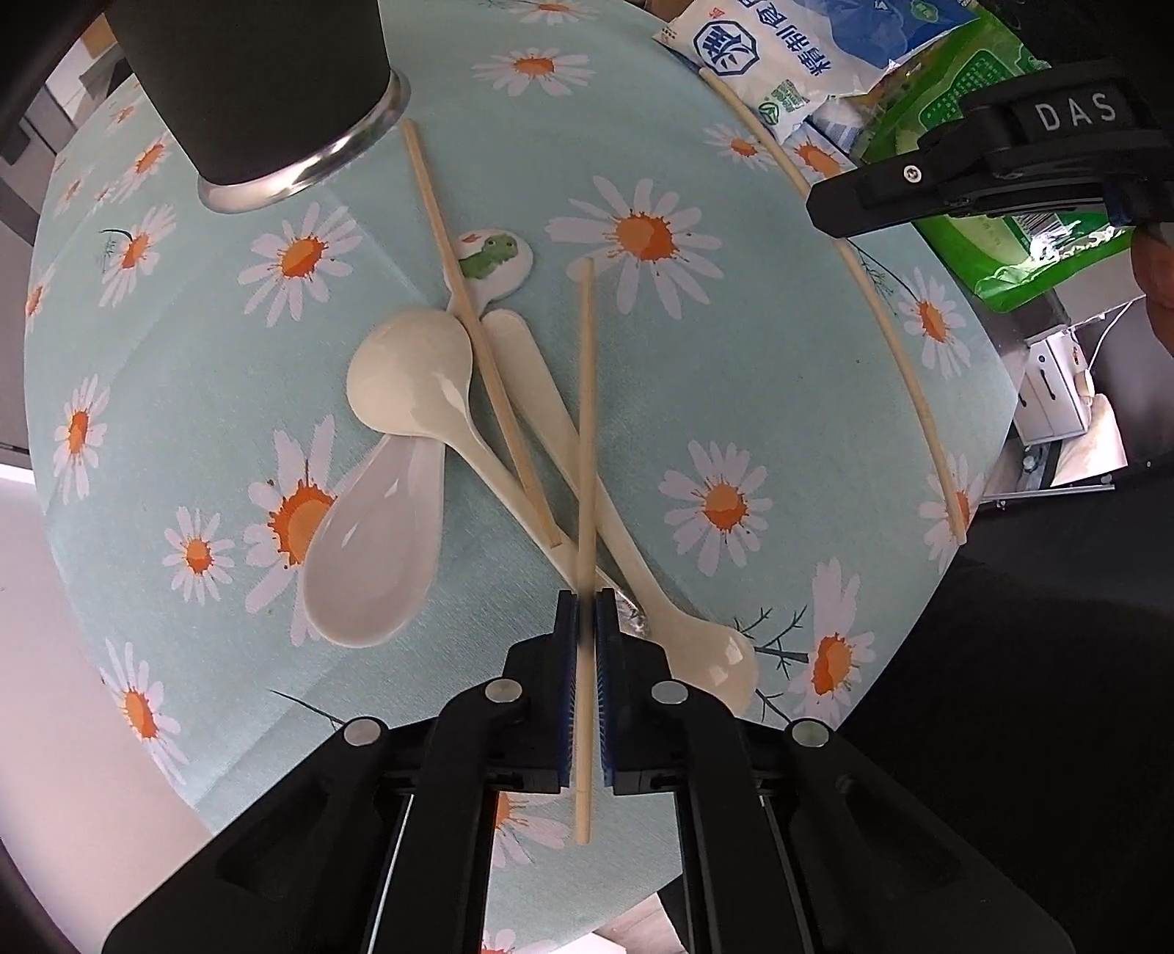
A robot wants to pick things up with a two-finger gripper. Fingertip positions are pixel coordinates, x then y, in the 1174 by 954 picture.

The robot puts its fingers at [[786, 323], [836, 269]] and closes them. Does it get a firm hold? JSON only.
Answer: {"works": false, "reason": "off_balance"}

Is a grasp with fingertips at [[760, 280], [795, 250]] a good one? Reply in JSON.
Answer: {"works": false, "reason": "off_balance"}

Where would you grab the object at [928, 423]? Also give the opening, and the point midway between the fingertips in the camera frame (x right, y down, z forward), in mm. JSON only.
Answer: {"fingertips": [[881, 448], [907, 407]], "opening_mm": 27, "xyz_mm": [122, -26, 150]}

